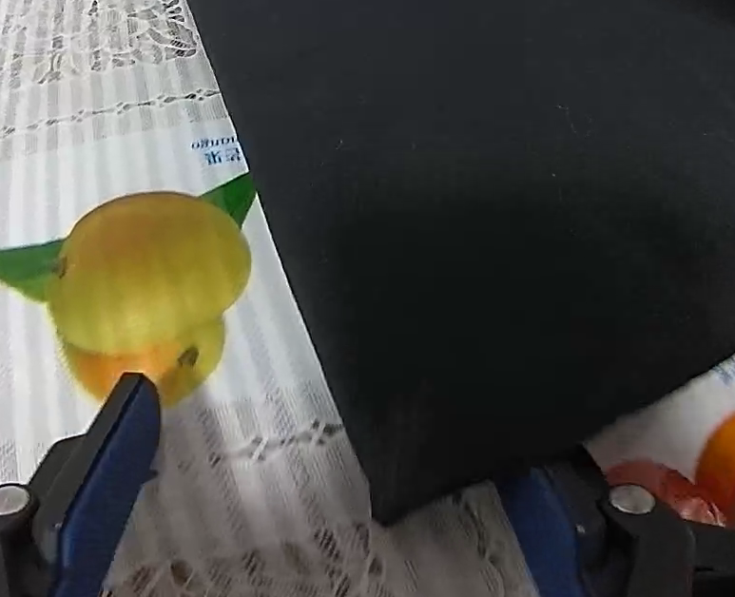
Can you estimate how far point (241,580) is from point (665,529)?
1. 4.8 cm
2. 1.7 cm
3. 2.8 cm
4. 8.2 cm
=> 4
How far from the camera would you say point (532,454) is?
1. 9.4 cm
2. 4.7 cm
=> 1
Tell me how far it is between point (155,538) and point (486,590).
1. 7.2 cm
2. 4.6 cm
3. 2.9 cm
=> 1
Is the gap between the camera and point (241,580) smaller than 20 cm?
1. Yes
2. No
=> 1
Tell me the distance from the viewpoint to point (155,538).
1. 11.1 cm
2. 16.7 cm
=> 1
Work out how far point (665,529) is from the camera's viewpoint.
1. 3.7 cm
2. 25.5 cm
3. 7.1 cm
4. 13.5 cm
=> 3
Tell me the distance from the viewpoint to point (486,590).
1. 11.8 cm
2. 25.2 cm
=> 1
